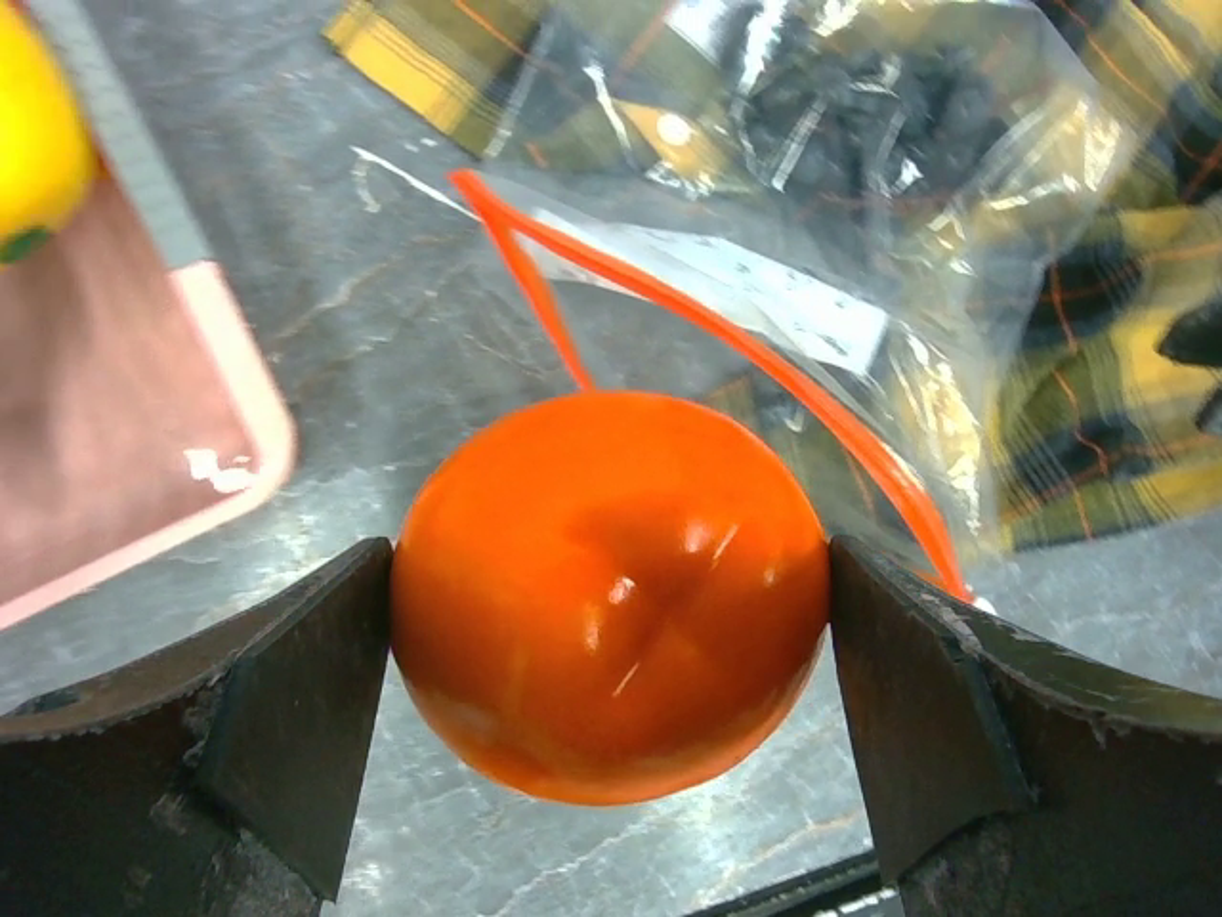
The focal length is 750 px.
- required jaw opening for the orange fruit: 7.5 centimeters.
